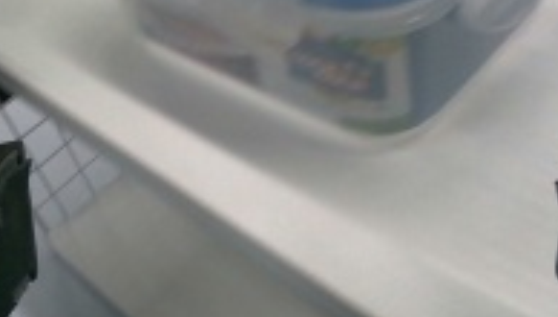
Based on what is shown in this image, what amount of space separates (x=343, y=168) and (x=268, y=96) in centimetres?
3.9

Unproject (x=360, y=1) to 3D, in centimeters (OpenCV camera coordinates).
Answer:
(2.0, -3.9, 15.7)

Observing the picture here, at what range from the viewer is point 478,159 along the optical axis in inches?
7.53

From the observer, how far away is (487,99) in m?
0.208

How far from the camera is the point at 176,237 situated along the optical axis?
0.390 meters

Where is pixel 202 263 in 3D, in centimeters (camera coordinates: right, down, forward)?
(-4.6, 6.2, 37.3)

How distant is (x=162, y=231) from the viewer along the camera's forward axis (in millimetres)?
394

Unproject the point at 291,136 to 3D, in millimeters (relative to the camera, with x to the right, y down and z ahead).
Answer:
(4, -7, 204)

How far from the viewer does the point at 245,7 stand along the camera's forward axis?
0.183 m

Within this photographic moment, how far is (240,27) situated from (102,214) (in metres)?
0.257

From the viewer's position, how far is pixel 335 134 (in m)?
0.201

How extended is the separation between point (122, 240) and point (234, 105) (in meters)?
0.211

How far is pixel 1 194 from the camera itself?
8.3cm

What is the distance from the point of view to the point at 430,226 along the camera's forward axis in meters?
0.178

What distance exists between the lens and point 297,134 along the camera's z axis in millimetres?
204
